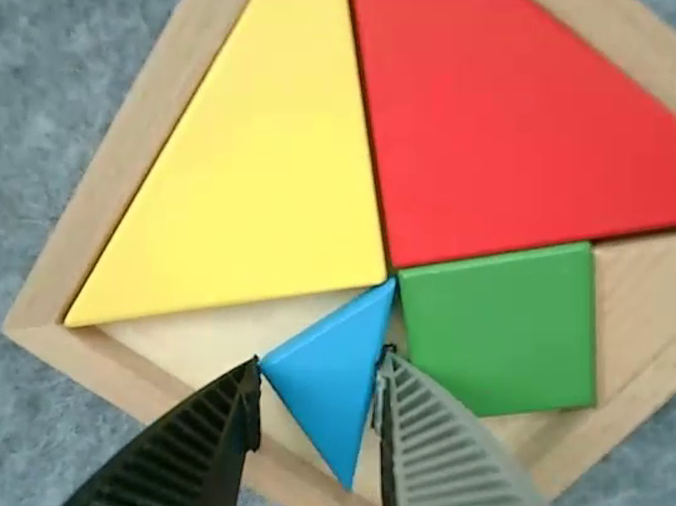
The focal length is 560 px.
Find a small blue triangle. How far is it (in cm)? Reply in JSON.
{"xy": [321, 371], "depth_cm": 11.9}
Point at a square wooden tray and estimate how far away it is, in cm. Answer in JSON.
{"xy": [144, 362], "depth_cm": 12.8}
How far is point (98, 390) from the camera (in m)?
0.128
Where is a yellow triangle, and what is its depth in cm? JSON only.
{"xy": [251, 209], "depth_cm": 10.9}
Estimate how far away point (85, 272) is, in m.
0.117
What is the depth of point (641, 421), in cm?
12.6
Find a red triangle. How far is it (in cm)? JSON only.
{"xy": [519, 143], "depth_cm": 10.1}
